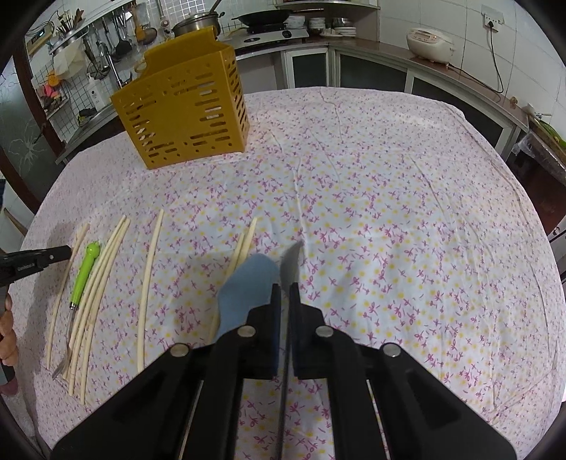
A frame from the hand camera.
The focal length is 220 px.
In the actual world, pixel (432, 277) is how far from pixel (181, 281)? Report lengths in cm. 20.7 cm
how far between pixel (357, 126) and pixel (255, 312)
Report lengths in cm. 27.7 cm
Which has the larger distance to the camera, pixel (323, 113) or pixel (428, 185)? pixel (323, 113)
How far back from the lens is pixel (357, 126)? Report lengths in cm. 26.5 cm
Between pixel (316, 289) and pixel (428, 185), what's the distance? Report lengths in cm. 16.9 cm
